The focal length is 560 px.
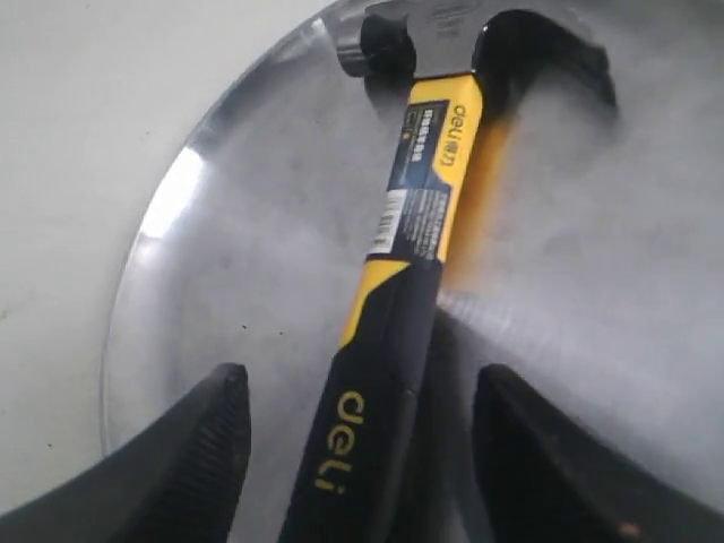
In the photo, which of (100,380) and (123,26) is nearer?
(100,380)

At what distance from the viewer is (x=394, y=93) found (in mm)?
221

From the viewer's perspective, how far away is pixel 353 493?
0.395ft

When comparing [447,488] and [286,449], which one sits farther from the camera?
[286,449]

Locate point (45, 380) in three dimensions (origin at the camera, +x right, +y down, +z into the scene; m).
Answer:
(-0.155, 0.065, 0.278)

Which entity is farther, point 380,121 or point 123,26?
point 123,26

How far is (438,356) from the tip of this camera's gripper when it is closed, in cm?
6.1

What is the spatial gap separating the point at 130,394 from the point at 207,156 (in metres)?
0.109

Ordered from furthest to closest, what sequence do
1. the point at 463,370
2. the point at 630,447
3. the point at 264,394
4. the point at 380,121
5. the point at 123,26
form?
the point at 123,26, the point at 380,121, the point at 463,370, the point at 630,447, the point at 264,394

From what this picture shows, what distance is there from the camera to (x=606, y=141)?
171mm

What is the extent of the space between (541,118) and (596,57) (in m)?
0.024

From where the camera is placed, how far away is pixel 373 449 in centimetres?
12.4

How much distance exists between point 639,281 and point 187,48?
0.273 metres

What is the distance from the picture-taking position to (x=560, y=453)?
82mm

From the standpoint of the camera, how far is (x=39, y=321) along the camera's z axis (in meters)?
0.299

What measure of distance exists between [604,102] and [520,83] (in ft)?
0.099

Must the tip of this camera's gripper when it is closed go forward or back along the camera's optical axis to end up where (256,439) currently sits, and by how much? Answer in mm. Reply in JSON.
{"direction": "back", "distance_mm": 20}

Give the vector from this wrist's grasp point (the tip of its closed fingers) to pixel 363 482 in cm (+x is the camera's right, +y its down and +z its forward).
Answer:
(-0.1, 1.7, 0.1)

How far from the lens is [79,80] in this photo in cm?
37.8

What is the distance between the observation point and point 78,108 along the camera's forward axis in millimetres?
365

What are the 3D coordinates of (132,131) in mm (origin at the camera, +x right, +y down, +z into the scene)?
(-130, -68, 321)

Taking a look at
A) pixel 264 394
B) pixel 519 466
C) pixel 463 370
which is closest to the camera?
pixel 519 466

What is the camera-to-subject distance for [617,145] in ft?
0.556

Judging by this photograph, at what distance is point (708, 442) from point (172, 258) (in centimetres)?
20.9

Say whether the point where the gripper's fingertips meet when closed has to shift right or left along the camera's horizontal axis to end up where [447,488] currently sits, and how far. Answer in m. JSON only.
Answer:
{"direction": "right", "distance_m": 0.023}

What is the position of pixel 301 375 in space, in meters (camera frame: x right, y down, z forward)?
(-0.021, 0.045, 0.200)

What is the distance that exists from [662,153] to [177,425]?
0.484 feet
